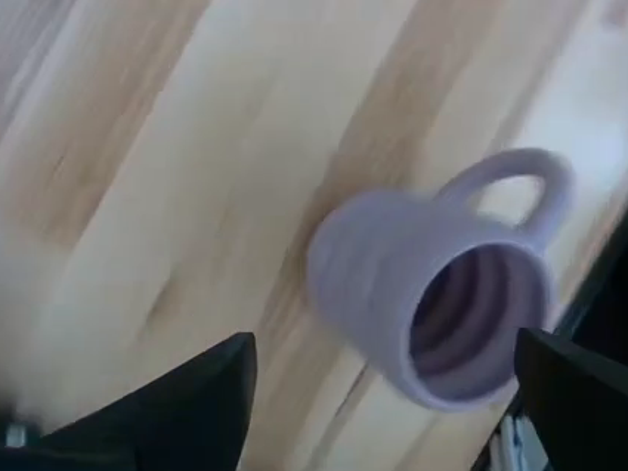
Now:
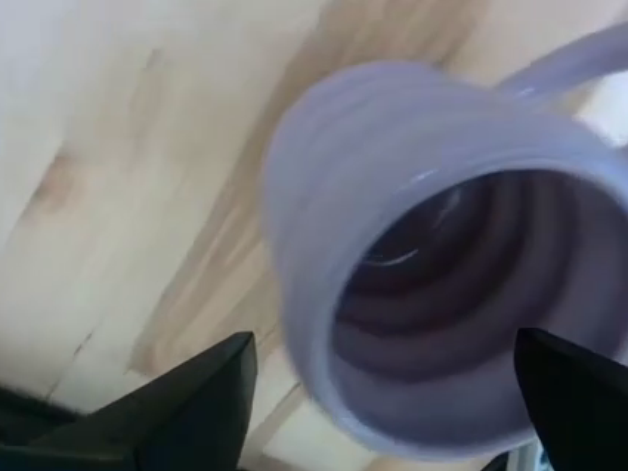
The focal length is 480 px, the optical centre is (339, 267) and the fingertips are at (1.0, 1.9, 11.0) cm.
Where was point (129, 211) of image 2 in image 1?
[212, 311]
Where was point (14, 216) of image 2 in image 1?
[134, 330]
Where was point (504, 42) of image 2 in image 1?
[433, 163]
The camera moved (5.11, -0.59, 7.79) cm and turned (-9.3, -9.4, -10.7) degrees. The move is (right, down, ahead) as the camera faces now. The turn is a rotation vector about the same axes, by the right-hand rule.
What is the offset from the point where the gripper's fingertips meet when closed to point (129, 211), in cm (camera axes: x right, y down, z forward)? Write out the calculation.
In image 1: (212, 311)
Lens distortion: small
Corrected for the turn = (212, 311) rotated by (9.3, 9.4, 10.7) degrees = (294, 217)
Parallax in x = 294 - 129 = 165 px
Pixels from centre = 294 - 339 = -45 px
Depth = (focal length * move right - pixels from centre * move ahead) / parallax = (480 * 5.11 - (-45) * 7.79) / 165 = (2452.8 - (-350.55)) / 165 = 2803.35 / 165 = 17.0 cm
Right of the camera = (x - centre x) * depth / focal length = (129 - 339) * 17.0 / 480 = -7.4 cm
Down from the camera = (y - centre y) * depth / focal length = (211 - 267) * 17.0 / 480 = -2.0 cm
Offset = (right, down, depth) - fingertips = (-7.4, -2.0, 17.0) - (1.0, 1.9, 11.0) = (-8.4, -3.9, 6.0) cm
Between the fingers? no
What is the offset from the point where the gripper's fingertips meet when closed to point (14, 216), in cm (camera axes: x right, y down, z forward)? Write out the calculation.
In image 1: (134, 330)
Lens distortion: small
Corrected for the turn = (134, 330) rotated by (9.3, 9.4, 10.7) degrees = (221, 221)
Parallax in x = 221 - 14 = 207 px
Pixels from centre = 221 - 339 = -118 px
Depth = (focal length * move right - pixels from centre * move ahead) / parallax = (480 * 5.11 - (-118) * 7.79) / 207 = (2452.8 - (-919.22)) / 207 = 3372.02 / 207 = 16.3 cm
Right of the camera ~ -11.2 cm
Down from the camera ~ -1.7 cm
Offset = (right, down, depth) - fingertips = (-11.2, -1.7, 16.3) - (1.0, 1.9, 11.0) = (-12.2, -3.6, 5.3) cm
Between the fingers? no
